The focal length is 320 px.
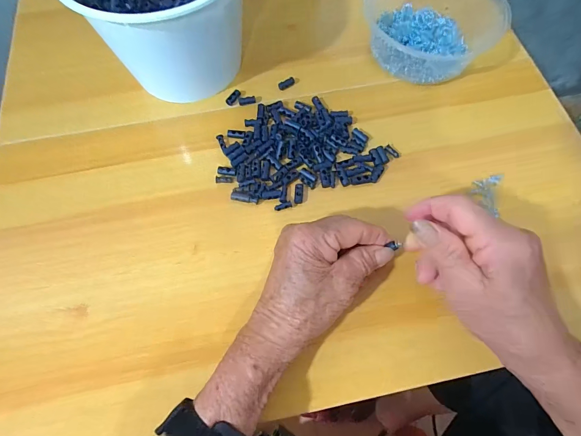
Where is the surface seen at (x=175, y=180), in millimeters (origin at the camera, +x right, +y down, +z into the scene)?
(-110, -36, 310)

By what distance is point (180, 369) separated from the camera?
253 millimetres

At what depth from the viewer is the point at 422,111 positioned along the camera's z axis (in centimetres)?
34.0

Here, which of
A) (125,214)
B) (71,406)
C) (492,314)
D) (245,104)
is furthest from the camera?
(245,104)

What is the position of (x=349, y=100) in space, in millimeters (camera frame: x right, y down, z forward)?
(63, -124, 345)

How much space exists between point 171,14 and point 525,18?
720 mm

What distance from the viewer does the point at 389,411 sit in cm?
61.4

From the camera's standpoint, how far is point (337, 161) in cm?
31.6

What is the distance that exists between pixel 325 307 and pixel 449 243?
0.316 ft

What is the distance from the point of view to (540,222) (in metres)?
0.29

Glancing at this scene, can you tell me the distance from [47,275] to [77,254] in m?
0.03

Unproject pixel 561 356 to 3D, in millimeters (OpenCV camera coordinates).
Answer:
(160, 81, 191)

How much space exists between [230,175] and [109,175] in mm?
115

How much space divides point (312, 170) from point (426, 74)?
0.561ft

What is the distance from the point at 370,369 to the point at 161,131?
11.21 inches

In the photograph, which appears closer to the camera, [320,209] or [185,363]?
[185,363]

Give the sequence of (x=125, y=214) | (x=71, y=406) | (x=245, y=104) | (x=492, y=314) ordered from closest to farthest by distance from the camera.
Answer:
1. (x=492, y=314)
2. (x=71, y=406)
3. (x=125, y=214)
4. (x=245, y=104)

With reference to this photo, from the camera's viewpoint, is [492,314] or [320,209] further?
[320,209]

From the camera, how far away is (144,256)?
0.945ft

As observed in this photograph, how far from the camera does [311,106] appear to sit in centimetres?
33.9

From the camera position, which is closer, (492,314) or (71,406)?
(492,314)

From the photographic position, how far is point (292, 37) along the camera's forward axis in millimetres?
387

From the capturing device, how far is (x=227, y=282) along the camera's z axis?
282mm
